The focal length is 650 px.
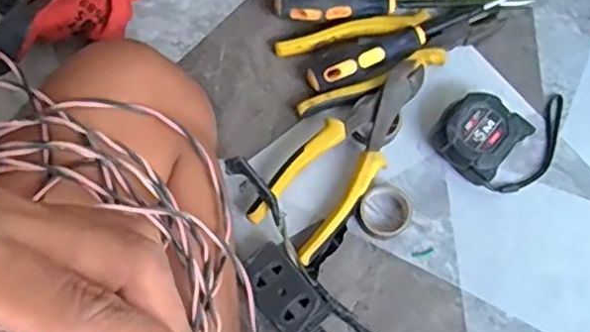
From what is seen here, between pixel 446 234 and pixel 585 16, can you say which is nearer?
pixel 446 234

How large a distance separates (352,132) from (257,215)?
0.112m

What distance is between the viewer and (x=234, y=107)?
590 millimetres

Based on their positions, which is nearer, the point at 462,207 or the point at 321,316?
the point at 321,316

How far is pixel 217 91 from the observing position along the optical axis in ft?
1.951

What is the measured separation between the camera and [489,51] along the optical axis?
615mm

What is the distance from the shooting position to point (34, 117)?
1.396ft

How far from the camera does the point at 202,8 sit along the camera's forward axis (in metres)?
0.618

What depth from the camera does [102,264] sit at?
0.596 feet

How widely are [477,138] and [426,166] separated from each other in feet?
0.177

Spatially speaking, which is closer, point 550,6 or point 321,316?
point 321,316

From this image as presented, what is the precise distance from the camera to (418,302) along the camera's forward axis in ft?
1.808

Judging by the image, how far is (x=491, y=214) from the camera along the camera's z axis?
571mm

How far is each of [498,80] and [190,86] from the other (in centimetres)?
29.6

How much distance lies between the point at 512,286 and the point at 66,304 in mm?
465

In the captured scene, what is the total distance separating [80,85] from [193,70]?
0.170 m

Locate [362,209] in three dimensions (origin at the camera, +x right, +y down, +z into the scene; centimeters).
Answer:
(5.7, 3.7, 55.2)

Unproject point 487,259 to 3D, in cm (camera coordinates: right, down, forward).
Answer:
(16.4, 7.9, 56.0)

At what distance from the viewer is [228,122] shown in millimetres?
588

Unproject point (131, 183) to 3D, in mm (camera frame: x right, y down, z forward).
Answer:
(-106, 12, 418)

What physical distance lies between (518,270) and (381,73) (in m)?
0.206
